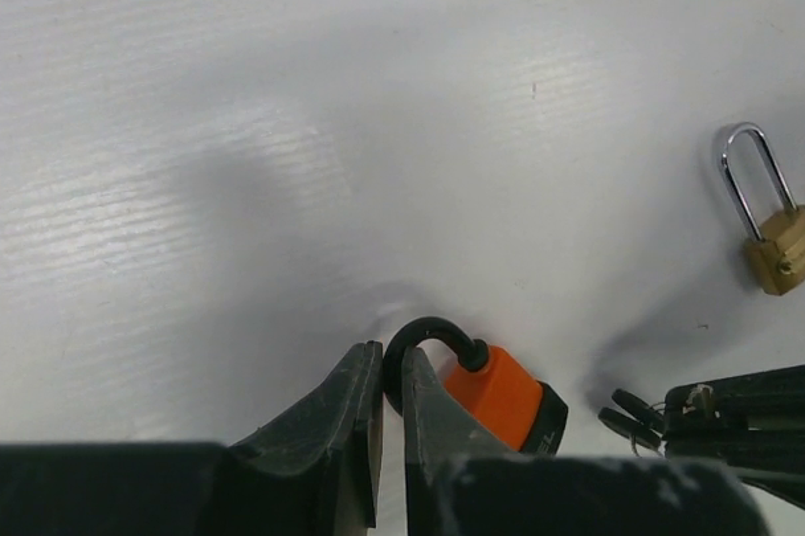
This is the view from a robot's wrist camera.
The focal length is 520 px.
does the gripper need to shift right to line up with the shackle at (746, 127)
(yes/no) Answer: Yes.
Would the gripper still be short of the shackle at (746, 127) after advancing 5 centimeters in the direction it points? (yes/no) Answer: Yes.
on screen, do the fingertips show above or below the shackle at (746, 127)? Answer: Below.
